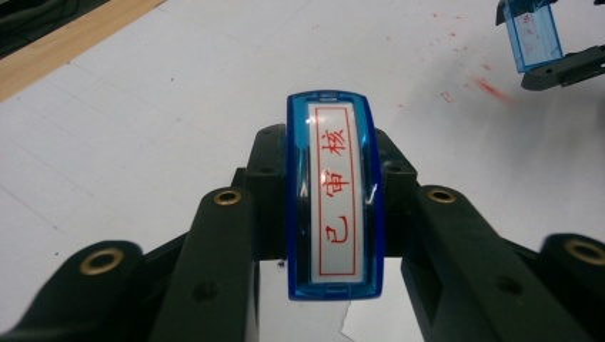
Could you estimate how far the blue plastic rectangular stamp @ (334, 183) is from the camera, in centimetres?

Close to 8.3 cm.

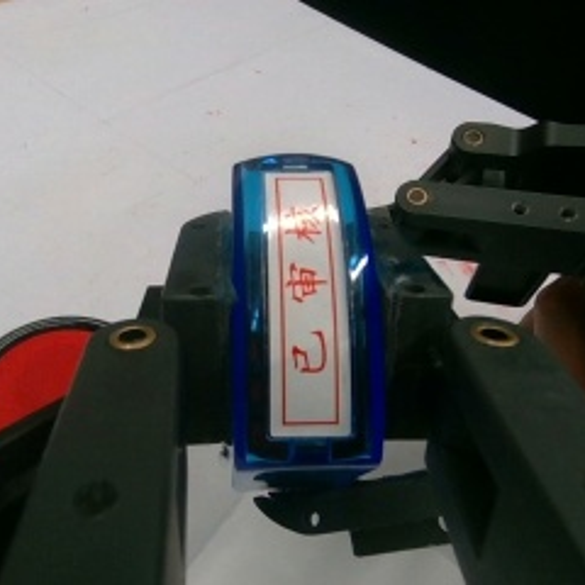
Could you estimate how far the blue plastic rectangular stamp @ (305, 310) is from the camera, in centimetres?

Close to 8.8 cm.

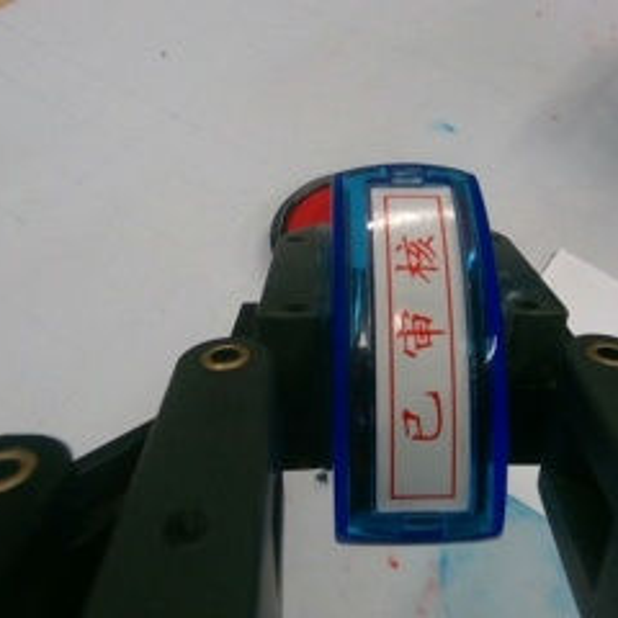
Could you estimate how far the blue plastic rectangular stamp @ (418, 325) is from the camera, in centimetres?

Close to 8.3 cm.

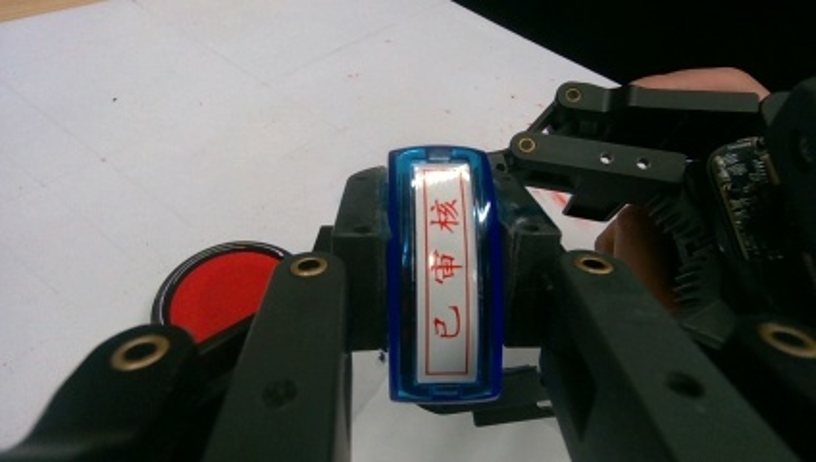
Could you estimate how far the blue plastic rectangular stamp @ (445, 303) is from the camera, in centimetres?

Close to 8.7 cm.

